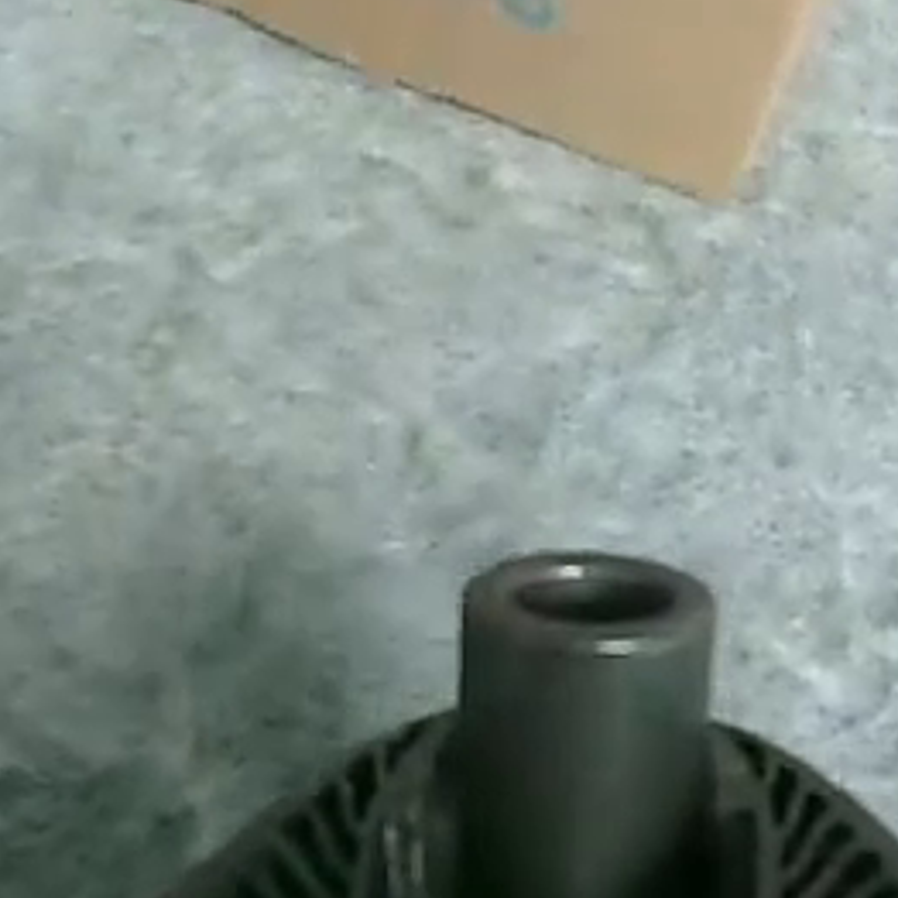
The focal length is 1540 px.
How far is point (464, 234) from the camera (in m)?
0.233
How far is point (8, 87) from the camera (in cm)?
23.3
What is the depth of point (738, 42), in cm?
21.9
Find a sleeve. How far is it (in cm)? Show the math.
Location: (584, 793)
Edge pixels: (455, 811), (712, 820)
Size in pixels = √((712 - 455)² + (820 - 811)²) = 257 px
True size ≈ 1.9 cm
Distance = focal length × true size / size in pixels = 1540 × 1.9 / 257 = 11.4 cm
